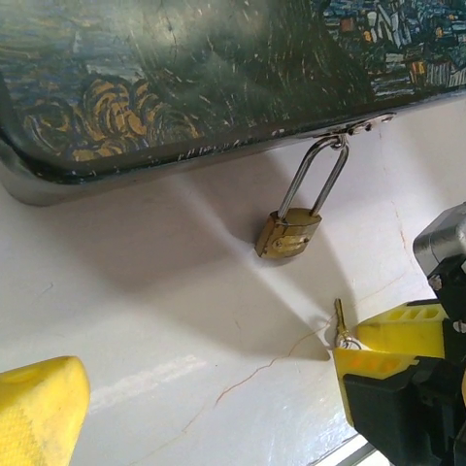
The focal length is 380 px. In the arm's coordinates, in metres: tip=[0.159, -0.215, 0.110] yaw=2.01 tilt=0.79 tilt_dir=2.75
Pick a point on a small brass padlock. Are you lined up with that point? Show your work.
Small brass padlock: pixel (287, 235)
Going straight down, the gripper lands at: (145, 320)
Error right in the image ≈ 0.064 m
Error up in the image ≈ 0.038 m
Image right, in the arm's axes = (cos(yaw), sin(yaw)) = (cos(2.01), sin(2.01)) = (-0.425, 0.905)
Image up, in the arm's axes = (-sin(yaw), cos(yaw)) = (-0.905, -0.425)
Move = error right * image right + error up * image up = 0.064 * (-0.425, 0.905) + 0.038 * (-0.905, -0.425) = (-0.062, 0.042) m
New position = tip + move = (0.159, -0.215) + (-0.062, 0.042) = (0.097, -0.173) m
Length of the move = sqrt((-0.062)^2 + 0.042^2) = 0.075 m
Lined up (within 0.02 m)? 0.075 >= 0.02, so no
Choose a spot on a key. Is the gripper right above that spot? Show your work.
Key: pixel (339, 316)
Going straight down, the gripper lands at: (145, 320)
Error right in the image ≈ 0.120 m
Error up in the image ≈ -0.011 m
Image right, in the arm's axes = (cos(yaw), sin(yaw)) = (cos(2.01), sin(2.01)) = (-0.425, 0.905)
Image up, in the arm's axes = (-sin(yaw), cos(yaw)) = (-0.905, -0.425)
Move = error right * image right + error up * image up = 0.120 * (-0.425, 0.905) + (-0.011) * (-0.905, -0.425) = (-0.041, 0.113) m
New position = tip + move = (0.159, -0.215) + (-0.041, 0.113) = (0.118, -0.102) m
Length of the move = sqrt((-0.041)^2 + 0.113^2) = 0.120 m
Lined up (within 0.02 m)? 0.120 >= 0.02, so no
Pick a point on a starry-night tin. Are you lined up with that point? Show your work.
Starry-night tin: pixel (200, 78)
Going straight down, the gripper lands at: (145, 320)
Error right in the image ≈ -0.015 m (measured parallel to the ground, though from here the point appears right of the landing spot)
Error up in the image ≈ 0.074 m
Image right, in the arm's axes = (cos(yaw), sin(yaw)) = (cos(2.01), sin(2.01)) = (-0.425, 0.905)
Image up, in the arm's axes = (-sin(yaw), cos(yaw)) = (-0.905, -0.425)
Move = error right * image right + error up * image up = -0.015 * (-0.425, 0.905) + 0.074 * (-0.905, -0.425) = (-0.061, -0.045) m
New position = tip + move = (0.159, -0.215) + (-0.061, -0.045) = (0.098, -0.260) m
Length of the move = sqrt((-0.061)^2 + (-0.045)^2) = 0.076 m
Lined up (within 0.02 m)? 0.076 >= 0.02, so no
